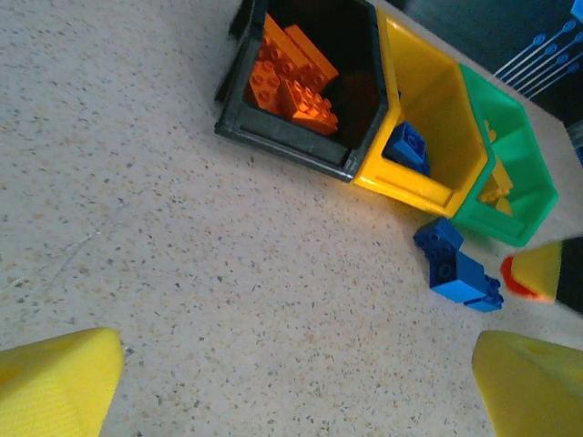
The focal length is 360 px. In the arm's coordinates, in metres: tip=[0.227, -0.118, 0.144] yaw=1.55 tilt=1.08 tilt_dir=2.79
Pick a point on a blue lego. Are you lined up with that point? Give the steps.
Blue lego: pixel (438, 238)
Spot straight below the gripper: (169, 381)
Gap right in the image ≈ 0.216 m
Gap up in the image ≈ 0.131 m
Image right, in the arm's axes = (cos(yaw), sin(yaw)) = (cos(1.55), sin(1.55)) = (0.021, 1.000)
Image up, in the arm's axes = (-sin(yaw), cos(yaw)) = (-1.000, 0.021)
Move = gap right * image right + gap up * image up = 0.216 * (0.021, 1.000) + 0.131 * (-1.000, 0.021) = (-0.126, 0.219) m
Target = tip + move = (0.227, -0.118) + (-0.126, 0.219) = (0.101, 0.101) m
Length of the move = sqrt((-0.126)^2 + 0.219^2) = 0.253 m
Lined up (within 0.02 m)? 0.253 >= 0.02, so no
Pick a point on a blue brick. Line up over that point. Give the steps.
Blue brick: pixel (456, 277)
Spot straight below the gripper: (169, 381)
Gap right in the image ≈ 0.225 m
Gap up in the image ≈ 0.093 m
Image right, in the arm's axes = (cos(yaw), sin(yaw)) = (cos(1.55), sin(1.55)) = (0.021, 1.000)
Image up, in the arm's axes = (-sin(yaw), cos(yaw)) = (-1.000, 0.021)
Move = gap right * image right + gap up * image up = 0.225 * (0.021, 1.000) + 0.093 * (-1.000, 0.021) = (-0.088, 0.227) m
Target = tip + move = (0.227, -0.118) + (-0.088, 0.227) = (0.139, 0.109) m
Length of the move = sqrt((-0.088)^2 + 0.227^2) = 0.243 m
Lined up before moving (within 0.02 m)? 0.243 >= 0.02, so no
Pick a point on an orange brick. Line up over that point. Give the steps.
Orange brick: pixel (304, 106)
Spot straight below the gripper: (169, 381)
Gap right in the image ≈ 0.056 m
Gap up in the image ≈ 0.192 m
Image right, in the arm's axes = (cos(yaw), sin(yaw)) = (cos(1.55), sin(1.55)) = (0.021, 1.000)
Image up, in the arm's axes = (-sin(yaw), cos(yaw)) = (-1.000, 0.021)
Move = gap right * image right + gap up * image up = 0.056 * (0.021, 1.000) + 0.192 * (-1.000, 0.021) = (-0.191, 0.060) m
Target = tip + move = (0.227, -0.118) + (-0.191, 0.060) = (0.036, -0.058) m
Length of the move = sqrt((-0.191)^2 + 0.060^2) = 0.200 m
Lined up before moving (within 0.02 m)? 0.200 >= 0.02, so no
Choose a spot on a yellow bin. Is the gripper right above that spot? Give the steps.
Yellow bin: pixel (434, 102)
Spot straight below the gripper: (169, 381)
Gap right in the image ≈ 0.229 m
Gap up in the image ≈ 0.295 m
Image right, in the arm's axes = (cos(yaw), sin(yaw)) = (cos(1.55), sin(1.55)) = (0.021, 1.000)
Image up, in the arm's axes = (-sin(yaw), cos(yaw)) = (-1.000, 0.021)
Move = gap right * image right + gap up * image up = 0.229 * (0.021, 1.000) + 0.295 * (-1.000, 0.021) = (-0.290, 0.235) m
Target = tip + move = (0.227, -0.118) + (-0.290, 0.235) = (-0.063, 0.117) m
Length of the move = sqrt((-0.290)^2 + 0.235^2) = 0.373 m
Lined up (within 0.02 m)? 0.373 >= 0.02, so no
